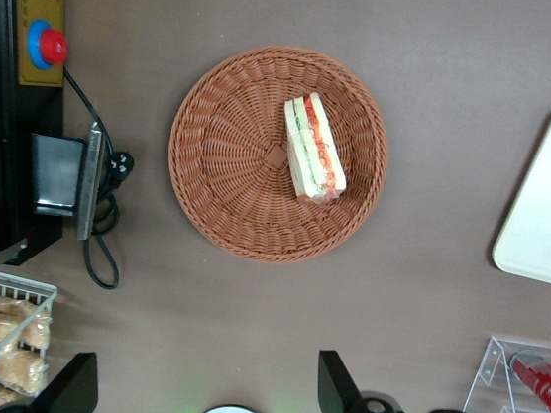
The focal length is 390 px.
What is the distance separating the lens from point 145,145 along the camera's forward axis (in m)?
0.559

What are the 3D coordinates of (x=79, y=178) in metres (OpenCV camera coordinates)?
(-0.263, -0.037, 0.506)

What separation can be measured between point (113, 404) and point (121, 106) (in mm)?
527

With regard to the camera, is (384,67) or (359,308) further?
(359,308)

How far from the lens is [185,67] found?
531 millimetres

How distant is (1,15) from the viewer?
0.397m

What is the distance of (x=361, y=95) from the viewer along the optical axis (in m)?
0.490

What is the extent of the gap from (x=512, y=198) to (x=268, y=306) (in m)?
0.412

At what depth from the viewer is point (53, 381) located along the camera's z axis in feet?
0.377

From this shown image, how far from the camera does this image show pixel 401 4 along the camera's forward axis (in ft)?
1.684

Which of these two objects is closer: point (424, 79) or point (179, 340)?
point (424, 79)

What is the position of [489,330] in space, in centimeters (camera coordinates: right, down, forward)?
(35.4, 20.6, 64.8)

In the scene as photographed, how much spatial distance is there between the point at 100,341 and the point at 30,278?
0.512ft

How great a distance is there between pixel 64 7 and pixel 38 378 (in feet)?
1.852

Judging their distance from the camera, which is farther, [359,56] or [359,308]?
[359,308]

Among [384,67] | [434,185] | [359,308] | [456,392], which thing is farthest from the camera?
[456,392]

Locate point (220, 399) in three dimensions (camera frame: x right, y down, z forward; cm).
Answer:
(-9.8, 34.5, 68.2)

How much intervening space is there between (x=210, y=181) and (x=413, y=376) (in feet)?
1.585

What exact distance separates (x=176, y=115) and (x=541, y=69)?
0.501 meters

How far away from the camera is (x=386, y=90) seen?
0.543 m

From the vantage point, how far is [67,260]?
1.997ft

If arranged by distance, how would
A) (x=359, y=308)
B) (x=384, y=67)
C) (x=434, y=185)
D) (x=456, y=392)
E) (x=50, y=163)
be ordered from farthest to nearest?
(x=456, y=392) > (x=359, y=308) > (x=434, y=185) > (x=384, y=67) > (x=50, y=163)

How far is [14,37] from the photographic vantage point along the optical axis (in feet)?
1.343
